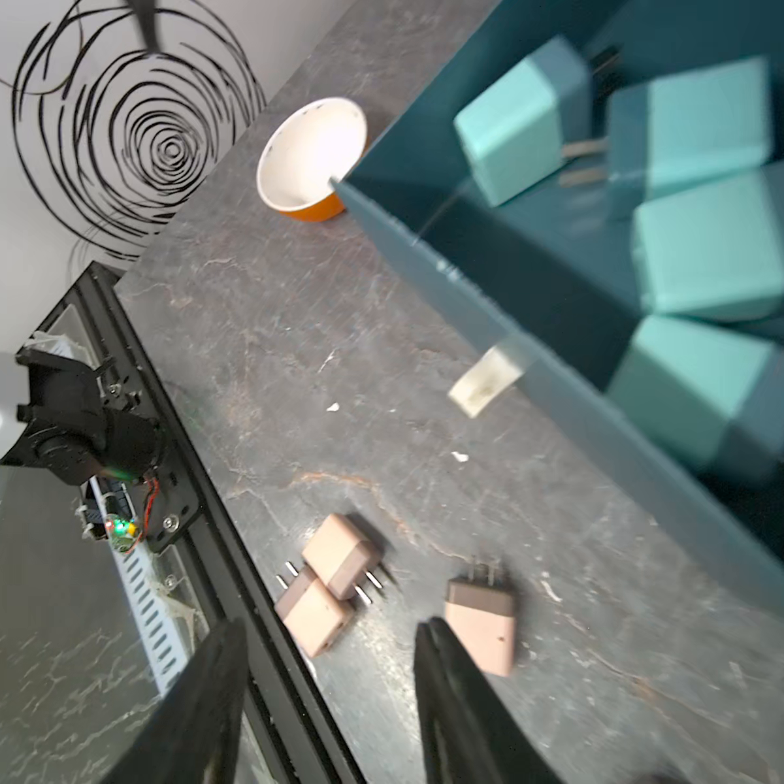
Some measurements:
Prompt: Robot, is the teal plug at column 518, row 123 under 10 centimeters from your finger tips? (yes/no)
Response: no

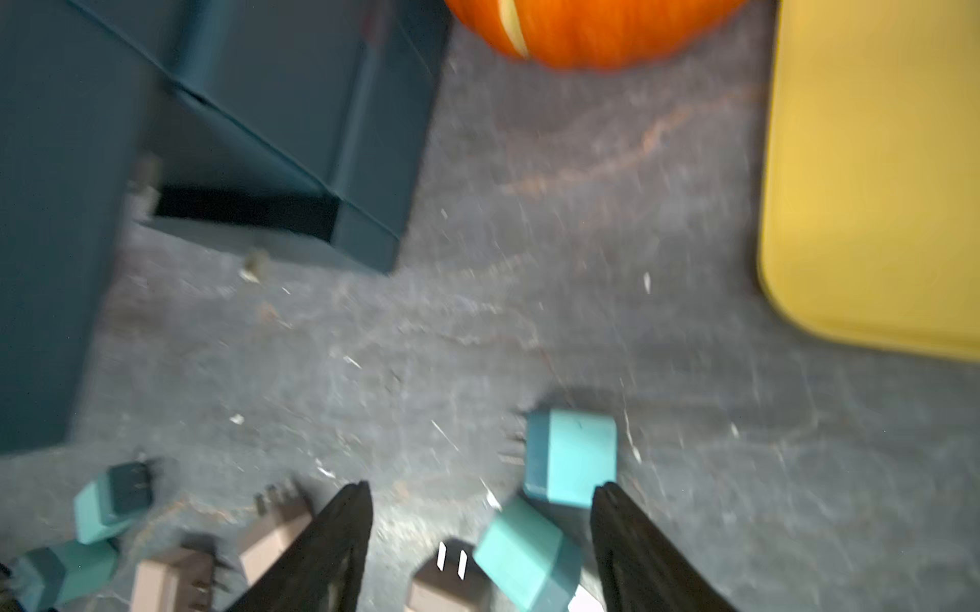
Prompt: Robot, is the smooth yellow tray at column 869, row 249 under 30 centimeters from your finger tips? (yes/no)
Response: yes

